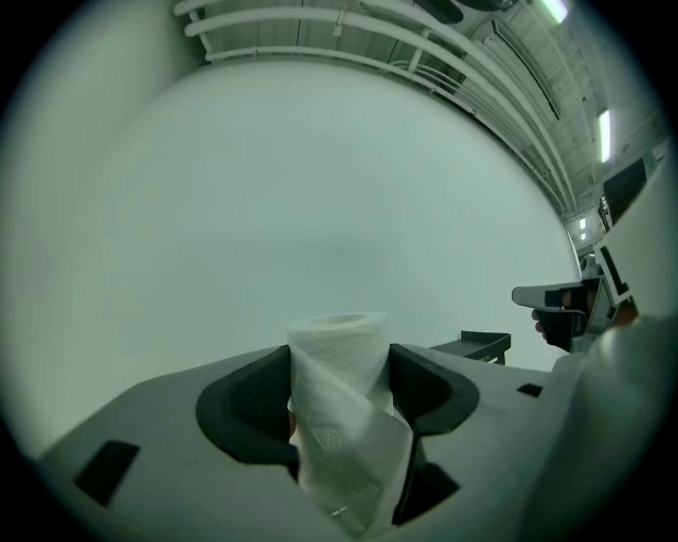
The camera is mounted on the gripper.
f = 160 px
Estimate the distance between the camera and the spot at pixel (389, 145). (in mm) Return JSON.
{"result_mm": 355}

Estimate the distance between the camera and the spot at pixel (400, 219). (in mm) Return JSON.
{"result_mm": 294}

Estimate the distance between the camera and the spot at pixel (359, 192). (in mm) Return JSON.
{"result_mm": 290}

